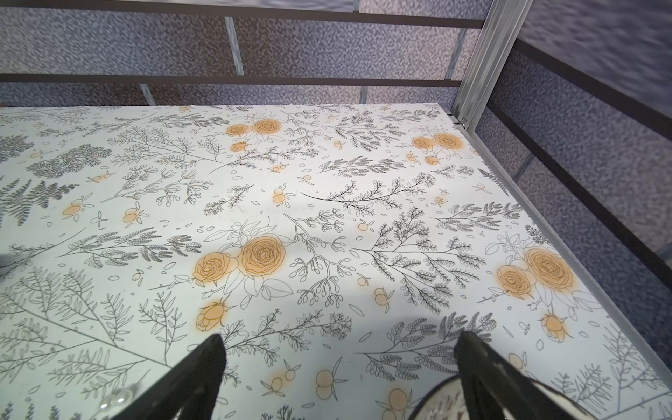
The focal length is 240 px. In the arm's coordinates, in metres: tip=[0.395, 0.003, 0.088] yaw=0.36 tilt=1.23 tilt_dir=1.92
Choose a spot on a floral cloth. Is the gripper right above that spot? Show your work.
Floral cloth: pixel (325, 233)
Spot straight below the gripper: (335, 385)
Gap right in the image ≈ -0.011 m
Gap up in the image ≈ 0.112 m
Image right, in the arm's axes = (cos(yaw), sin(yaw)) = (cos(0.36), sin(0.36)) = (0.936, 0.352)
Image up, in the arm's axes = (-sin(yaw), cos(yaw)) = (-0.352, 0.936)
Move = gap right · image right + gap up · image up = -0.011 · (0.936, 0.352) + 0.112 · (-0.352, 0.936) = (-0.050, 0.101) m
Goal = tip + move = (0.395, 0.003) + (-0.050, 0.101) = (0.345, 0.104) m
Distance to move = √((-0.050)² + 0.101²) = 0.113 m
Lined up (within 0.02 m)? 0.113 ≥ 0.02, so no
